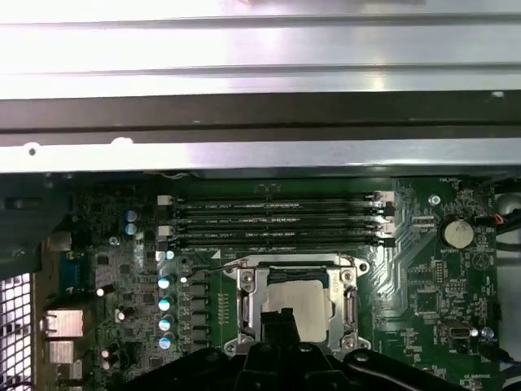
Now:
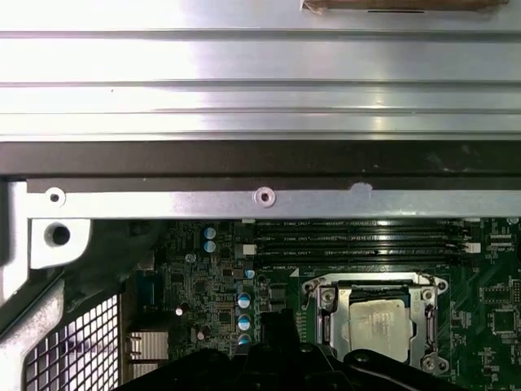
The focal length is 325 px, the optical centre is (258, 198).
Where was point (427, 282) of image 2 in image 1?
[348, 263]
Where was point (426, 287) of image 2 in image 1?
[345, 268]
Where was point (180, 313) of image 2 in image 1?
[101, 293]
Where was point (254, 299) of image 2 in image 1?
[177, 280]
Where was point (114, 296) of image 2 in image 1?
[25, 275]
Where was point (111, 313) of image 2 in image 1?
[21, 290]
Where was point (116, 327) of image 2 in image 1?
[27, 304]
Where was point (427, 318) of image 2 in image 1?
[346, 299]
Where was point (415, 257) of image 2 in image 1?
[335, 239]
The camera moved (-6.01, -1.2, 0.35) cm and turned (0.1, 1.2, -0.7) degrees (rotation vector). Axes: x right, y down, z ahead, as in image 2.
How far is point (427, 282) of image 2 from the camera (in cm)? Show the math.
Match in image 1: (348, 263)
Lens distortion: small
Corrected for the turn = (348, 263) rotated by (-0.1, -1.2, 0.7) degrees = (340, 264)
Parallax in x = 340 - 427 = -87 px
Pixels from centre = 340 - 258 = 82 px
Depth = (focal length * move right - pixels from centre * move ahead) / parallax = (325 * (-6.01) - 82 * 0.35) / (-87) = (-1953.25 - 28.7) / (-87) = -1981.95 / (-87) = 22.8 cm
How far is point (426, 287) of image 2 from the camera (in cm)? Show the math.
Match in image 1: (345, 268)
Lens distortion: small
Corrected for the turn = (345, 268) rotated by (-0.1, -1.2, 0.7) degrees = (337, 269)
Parallax in x = 337 - 426 = -89 px
Pixels from centre = 337 - 258 = 79 px
Depth = (focal length * move right - pixels from centre * move ahead) / parallax = (325 * (-6.01) - 79 * 0.35) / (-89) = (-1953.25 - 27.65) / (-89) = -1980.9 / (-89) = 22.3 cm
